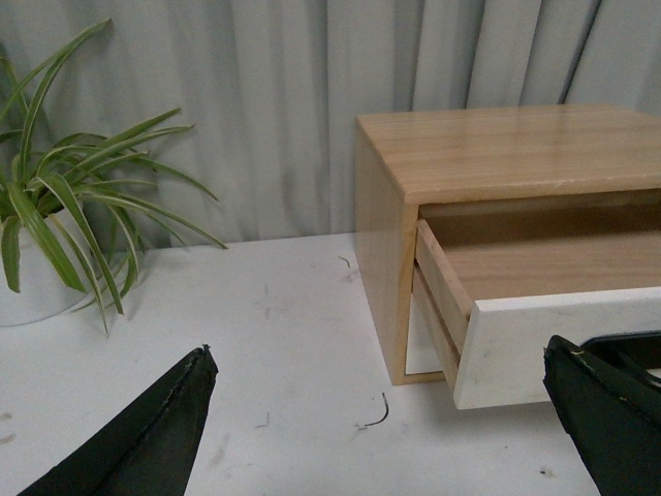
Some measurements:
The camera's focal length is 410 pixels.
Under 50 cm from my fingertips to the drawer at (512, 273)? Format: JSON
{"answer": true}
